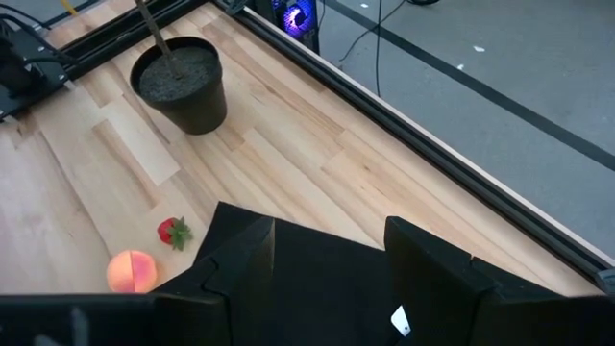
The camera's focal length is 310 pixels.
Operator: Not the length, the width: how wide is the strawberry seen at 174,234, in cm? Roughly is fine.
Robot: 4 cm.
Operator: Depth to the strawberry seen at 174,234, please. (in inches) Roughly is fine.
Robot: 15 in.
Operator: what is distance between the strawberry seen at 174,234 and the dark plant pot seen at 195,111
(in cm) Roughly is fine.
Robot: 16 cm.
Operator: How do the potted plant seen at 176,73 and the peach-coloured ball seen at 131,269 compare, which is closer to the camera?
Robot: The peach-coloured ball.
